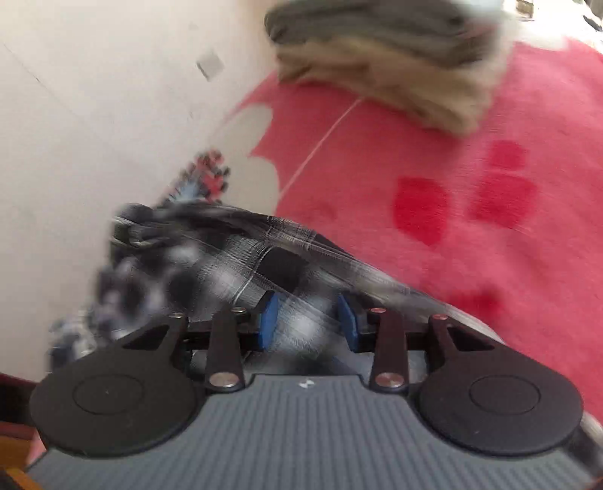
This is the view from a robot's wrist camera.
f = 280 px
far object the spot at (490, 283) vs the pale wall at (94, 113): the pale wall at (94, 113)
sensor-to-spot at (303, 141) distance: 24cm
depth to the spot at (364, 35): 16cm
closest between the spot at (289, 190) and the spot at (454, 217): the spot at (454, 217)
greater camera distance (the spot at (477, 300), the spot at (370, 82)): the spot at (370, 82)
